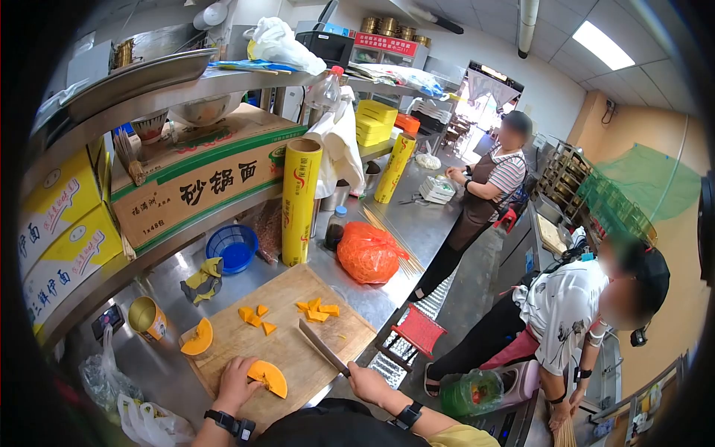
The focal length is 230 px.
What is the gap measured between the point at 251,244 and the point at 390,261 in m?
0.47

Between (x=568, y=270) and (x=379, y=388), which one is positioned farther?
(x=568, y=270)

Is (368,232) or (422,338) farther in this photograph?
(422,338)

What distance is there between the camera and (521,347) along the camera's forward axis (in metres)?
0.69

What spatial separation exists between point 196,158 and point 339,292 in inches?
21.57

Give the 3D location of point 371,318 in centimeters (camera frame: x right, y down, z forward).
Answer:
(1.4, 27.8, 67.7)

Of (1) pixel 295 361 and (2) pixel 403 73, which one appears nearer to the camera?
(1) pixel 295 361

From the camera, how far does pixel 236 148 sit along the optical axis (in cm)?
39.4

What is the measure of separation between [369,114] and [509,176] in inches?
35.47

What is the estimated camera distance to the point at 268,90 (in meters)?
0.59

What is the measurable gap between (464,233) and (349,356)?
1.23 metres

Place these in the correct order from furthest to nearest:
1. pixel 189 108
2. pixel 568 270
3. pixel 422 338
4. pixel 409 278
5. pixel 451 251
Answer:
1. pixel 451 251
2. pixel 422 338
3. pixel 409 278
4. pixel 568 270
5. pixel 189 108

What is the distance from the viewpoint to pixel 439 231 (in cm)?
117.4

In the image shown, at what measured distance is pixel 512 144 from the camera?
45.92 inches

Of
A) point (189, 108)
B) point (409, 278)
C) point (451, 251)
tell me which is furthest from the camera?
point (451, 251)

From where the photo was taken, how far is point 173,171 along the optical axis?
0.28 metres

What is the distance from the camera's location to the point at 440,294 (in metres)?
1.96

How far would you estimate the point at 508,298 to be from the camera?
788mm

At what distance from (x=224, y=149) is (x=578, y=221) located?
3.64 m

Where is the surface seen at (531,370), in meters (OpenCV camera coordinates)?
(0.983, 0.849, 0.906)

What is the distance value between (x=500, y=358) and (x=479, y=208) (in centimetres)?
99.4

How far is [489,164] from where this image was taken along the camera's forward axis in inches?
52.07

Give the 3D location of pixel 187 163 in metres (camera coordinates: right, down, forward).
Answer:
(-0.317, -0.117, 0.302)
